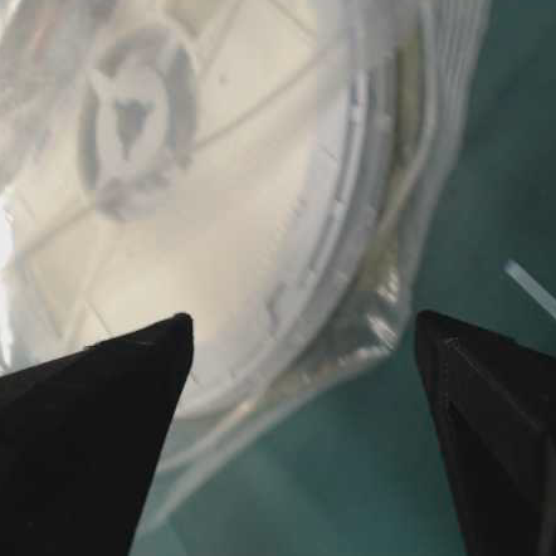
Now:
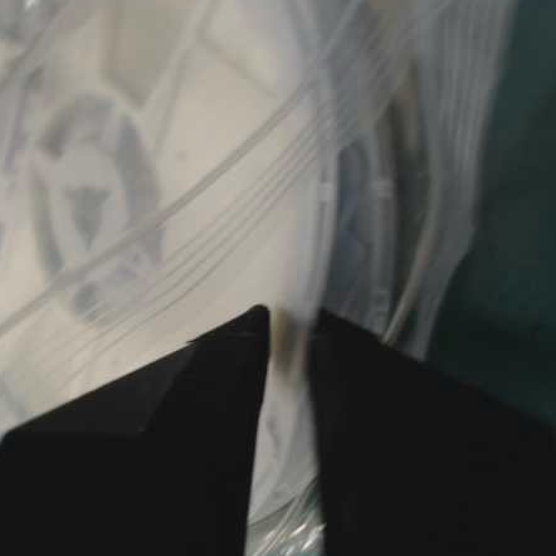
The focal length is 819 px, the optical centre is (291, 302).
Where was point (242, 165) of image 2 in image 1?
[275, 98]
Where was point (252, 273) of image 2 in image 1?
[264, 189]
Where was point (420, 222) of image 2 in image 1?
[411, 158]
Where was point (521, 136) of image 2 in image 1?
[502, 102]
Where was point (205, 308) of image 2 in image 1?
[217, 215]
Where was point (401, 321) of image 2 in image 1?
[379, 236]
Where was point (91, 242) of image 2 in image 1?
[128, 151]
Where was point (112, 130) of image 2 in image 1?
[170, 58]
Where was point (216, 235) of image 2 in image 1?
[241, 155]
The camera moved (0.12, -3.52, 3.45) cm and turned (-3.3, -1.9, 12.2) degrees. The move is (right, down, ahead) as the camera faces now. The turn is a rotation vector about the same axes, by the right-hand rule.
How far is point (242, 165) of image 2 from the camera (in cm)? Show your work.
In image 1: (275, 98)
Lens distortion: small
With the camera's turn undone = (275, 98) rotated by (3.3, 1.9, -12.2) degrees = (253, 53)
Parallax in y = 53 − 165 = -112 px
Pixels from centre = 53 − 302 = -249 px
Depth = (focal length × move down − pixels from centre × move ahead) / parallax = (819 × (-3.52) − (-249) × 3.45) / (-112) = (-2882.88 − (-859.05)) / (-112) = -2023.83 / (-112) = 18.1 cm
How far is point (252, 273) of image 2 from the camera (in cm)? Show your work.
In image 1: (264, 189)
Lens distortion: small
With the camera's turn undone = (264, 189) rotated by (3.3, 1.9, -12.2) degrees = (262, 146)
Parallax in y = 146 − 273 = -127 px
Pixels from centre = 146 − 302 = -156 px
Depth = (focal length × move down − pixels from centre × move ahead) / parallax = (819 × (-3.52) − (-156) × 3.45) / (-127) = (-2882.88 − (-538.2)) / (-127) = -2344.68 / (-127) = 18.5 cm
